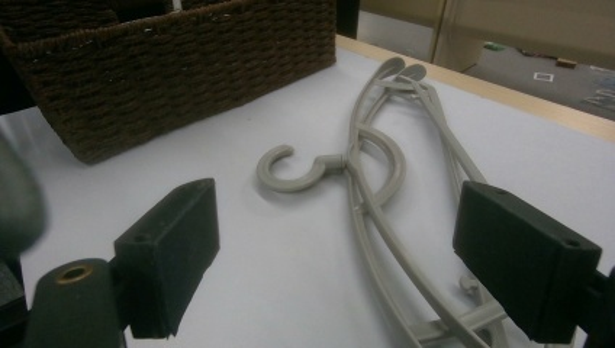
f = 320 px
Distance of pixel (395, 157) from the lens, in mm?
approx. 293 mm
the depth at pixel (148, 197), in mm?
approx. 289 mm
What's the depth to the basket near (182, 65), in mm?
approx. 342 mm
Of the two, pixel (572, 103) and the hook near (290, 170), which is closest to the camera?
the hook near (290, 170)
How much further from the camera does pixel (285, 177) appear to be than pixel (353, 302), in mm?
approx. 96 mm
What's the distance to pixel (488, 279) from the camera position, in mm?
approx. 84 mm
